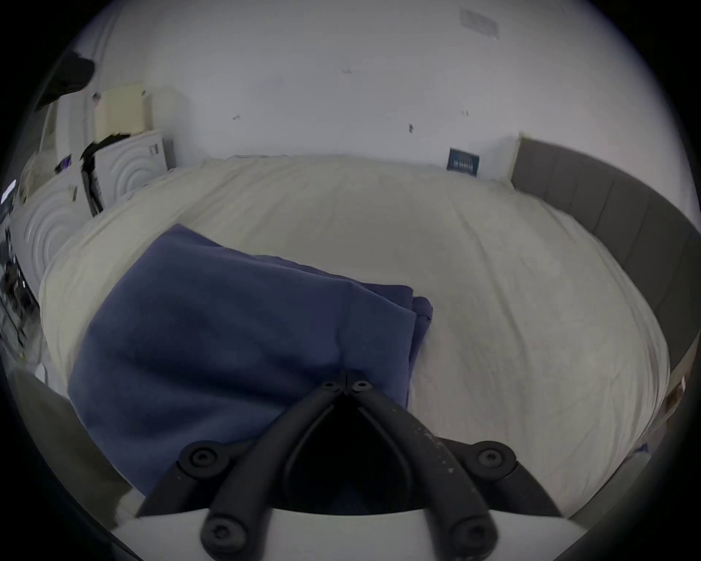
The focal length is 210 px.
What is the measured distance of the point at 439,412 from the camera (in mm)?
105

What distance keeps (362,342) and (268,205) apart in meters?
0.272

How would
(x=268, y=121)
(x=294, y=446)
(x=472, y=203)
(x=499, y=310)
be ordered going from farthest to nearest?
1. (x=268, y=121)
2. (x=472, y=203)
3. (x=499, y=310)
4. (x=294, y=446)

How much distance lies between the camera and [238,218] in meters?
0.264

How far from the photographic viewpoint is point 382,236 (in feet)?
0.809

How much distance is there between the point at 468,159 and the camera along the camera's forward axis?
0.865 metres

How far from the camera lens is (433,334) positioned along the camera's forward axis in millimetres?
148

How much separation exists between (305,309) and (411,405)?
0.298ft

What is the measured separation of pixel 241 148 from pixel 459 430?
1429mm

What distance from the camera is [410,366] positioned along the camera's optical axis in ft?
0.425

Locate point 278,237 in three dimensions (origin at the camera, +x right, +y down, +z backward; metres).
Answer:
(-0.085, -0.051, -0.231)

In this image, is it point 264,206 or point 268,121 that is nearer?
point 264,206

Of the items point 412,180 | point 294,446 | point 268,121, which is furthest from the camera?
point 268,121

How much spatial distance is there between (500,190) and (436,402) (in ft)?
2.557

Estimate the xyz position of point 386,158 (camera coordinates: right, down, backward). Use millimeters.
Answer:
(183, -634, -943)

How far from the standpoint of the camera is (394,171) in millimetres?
559

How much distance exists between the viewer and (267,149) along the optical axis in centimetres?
96.1

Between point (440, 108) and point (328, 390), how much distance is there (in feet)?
3.930

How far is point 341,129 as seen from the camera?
34.32 inches

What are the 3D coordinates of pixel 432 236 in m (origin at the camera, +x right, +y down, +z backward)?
(0.107, -0.059, -0.255)

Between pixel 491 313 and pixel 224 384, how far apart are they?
0.217 m

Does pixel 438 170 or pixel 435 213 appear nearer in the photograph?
pixel 435 213

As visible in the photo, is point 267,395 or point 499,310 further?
point 499,310
